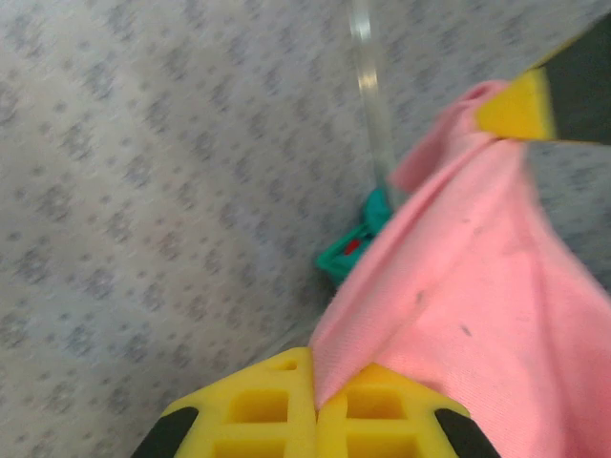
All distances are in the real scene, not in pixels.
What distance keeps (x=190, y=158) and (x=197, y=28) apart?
8.05 inches

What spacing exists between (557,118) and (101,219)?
552mm

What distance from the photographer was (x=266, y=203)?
0.73 metres

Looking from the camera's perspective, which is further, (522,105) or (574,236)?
(574,236)

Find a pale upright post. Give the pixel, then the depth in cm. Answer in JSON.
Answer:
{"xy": [368, 86], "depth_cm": 84.9}

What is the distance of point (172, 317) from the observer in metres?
0.64

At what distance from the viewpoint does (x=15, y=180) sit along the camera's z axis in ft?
1.51

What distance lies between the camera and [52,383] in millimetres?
525

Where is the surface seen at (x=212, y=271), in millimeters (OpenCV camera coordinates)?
(-176, 76, 676)

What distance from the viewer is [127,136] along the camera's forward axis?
54.1 cm

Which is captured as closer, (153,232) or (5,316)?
(5,316)

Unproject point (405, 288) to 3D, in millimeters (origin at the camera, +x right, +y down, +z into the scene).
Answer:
(23, 14, 91)

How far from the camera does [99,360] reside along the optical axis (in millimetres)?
566

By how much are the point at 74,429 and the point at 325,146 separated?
671 mm

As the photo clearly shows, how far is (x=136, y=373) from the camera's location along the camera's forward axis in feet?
2.00

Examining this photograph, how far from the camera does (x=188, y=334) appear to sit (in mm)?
663

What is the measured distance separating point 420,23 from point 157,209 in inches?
23.53

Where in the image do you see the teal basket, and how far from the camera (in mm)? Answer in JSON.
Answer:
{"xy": [354, 244], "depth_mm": 876}

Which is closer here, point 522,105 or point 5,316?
point 522,105

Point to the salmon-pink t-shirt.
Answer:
(477, 286)

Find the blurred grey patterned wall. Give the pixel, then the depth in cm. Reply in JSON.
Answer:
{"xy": [142, 192], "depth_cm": 56.9}
